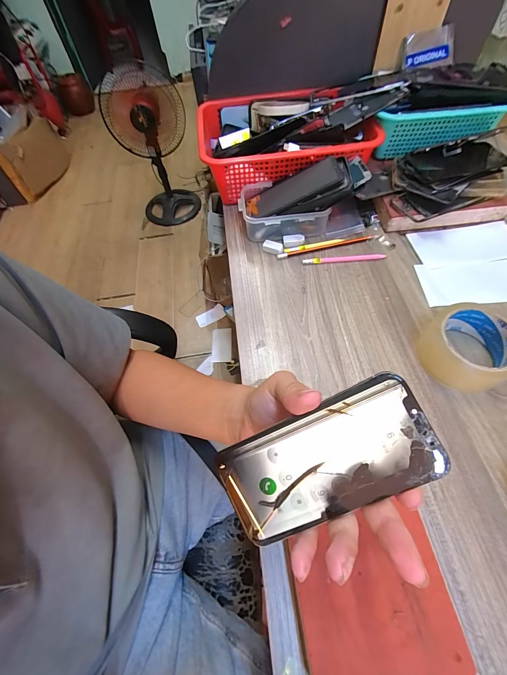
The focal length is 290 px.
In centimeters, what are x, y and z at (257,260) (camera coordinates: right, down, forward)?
(0.7, -12.5, 47.3)

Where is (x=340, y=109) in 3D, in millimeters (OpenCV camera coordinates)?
(147, -384, 491)

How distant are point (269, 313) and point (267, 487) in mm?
258

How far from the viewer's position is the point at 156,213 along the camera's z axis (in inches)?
66.16

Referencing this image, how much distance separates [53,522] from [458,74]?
0.834 meters

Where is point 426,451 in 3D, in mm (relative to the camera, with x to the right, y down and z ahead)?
(105, 69, 177)

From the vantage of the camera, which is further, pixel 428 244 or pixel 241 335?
pixel 428 244

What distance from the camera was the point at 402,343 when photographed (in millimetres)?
379

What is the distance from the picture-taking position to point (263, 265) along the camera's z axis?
465 millimetres

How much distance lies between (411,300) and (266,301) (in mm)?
205

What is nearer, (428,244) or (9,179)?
(428,244)

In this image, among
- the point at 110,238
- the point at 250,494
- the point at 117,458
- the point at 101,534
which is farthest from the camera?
the point at 110,238

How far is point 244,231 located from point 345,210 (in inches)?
7.03

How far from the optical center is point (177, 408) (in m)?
0.339

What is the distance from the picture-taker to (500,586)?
255mm

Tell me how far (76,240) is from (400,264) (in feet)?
5.995

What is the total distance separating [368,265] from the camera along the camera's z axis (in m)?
0.452

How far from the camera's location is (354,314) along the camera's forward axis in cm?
40.7

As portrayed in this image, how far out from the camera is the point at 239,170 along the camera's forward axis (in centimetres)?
47.5

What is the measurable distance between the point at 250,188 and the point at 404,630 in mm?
565

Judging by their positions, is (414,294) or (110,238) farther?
(110,238)

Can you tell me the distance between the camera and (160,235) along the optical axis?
63.44 inches

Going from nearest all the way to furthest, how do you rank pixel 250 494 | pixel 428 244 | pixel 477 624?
pixel 250 494 < pixel 477 624 < pixel 428 244
